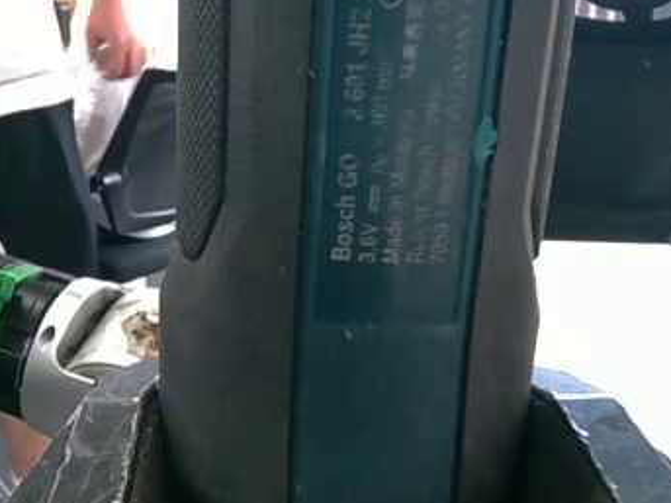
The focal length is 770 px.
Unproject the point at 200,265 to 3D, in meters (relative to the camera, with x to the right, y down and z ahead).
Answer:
(-0.012, 0.001, 0.067)

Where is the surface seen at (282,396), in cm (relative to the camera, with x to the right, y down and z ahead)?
(-0.5, 1.2, 6.5)

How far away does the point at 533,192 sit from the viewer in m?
0.067

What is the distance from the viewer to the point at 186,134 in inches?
2.62

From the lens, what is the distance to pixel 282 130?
2.41 inches

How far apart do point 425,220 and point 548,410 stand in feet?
0.084

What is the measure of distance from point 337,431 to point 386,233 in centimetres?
1.8

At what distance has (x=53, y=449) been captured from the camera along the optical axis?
70mm

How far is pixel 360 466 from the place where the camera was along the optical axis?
6.7 centimetres

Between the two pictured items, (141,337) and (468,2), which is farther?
(141,337)

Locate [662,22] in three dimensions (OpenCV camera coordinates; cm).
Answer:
(46.9, -32.8, 115.6)

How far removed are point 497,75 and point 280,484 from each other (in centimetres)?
3.9

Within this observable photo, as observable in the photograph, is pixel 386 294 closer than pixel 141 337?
Yes

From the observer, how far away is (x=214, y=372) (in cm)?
6.8

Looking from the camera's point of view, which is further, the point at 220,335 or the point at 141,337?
the point at 141,337

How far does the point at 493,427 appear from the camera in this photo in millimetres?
71

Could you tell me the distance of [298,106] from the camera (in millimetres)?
61

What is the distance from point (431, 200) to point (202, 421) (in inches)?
1.14

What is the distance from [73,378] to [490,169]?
0.204 m

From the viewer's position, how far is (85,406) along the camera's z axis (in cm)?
7.5
